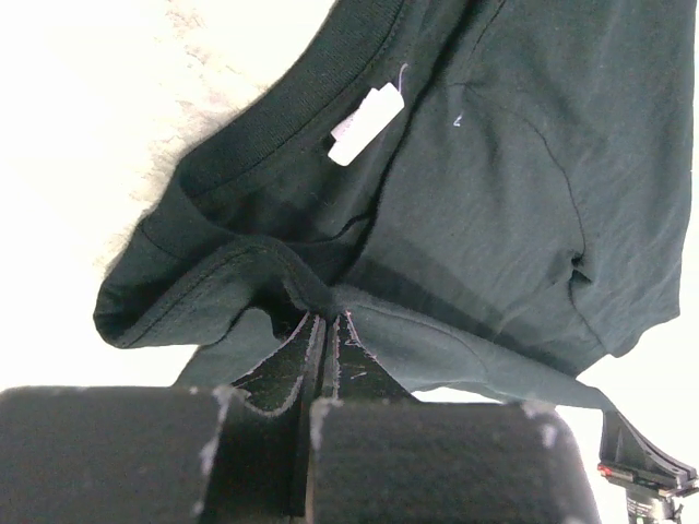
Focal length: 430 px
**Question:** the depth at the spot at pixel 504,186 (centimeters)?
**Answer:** 24 cm.

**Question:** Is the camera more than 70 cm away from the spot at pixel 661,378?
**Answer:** yes

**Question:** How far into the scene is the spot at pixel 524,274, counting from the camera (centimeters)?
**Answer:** Depth: 33 cm.

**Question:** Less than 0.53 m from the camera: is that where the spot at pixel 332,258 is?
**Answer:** yes

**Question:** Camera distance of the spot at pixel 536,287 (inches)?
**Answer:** About 14 in.

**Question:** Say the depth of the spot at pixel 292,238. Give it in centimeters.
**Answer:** It's roughly 20 cm from the lens.

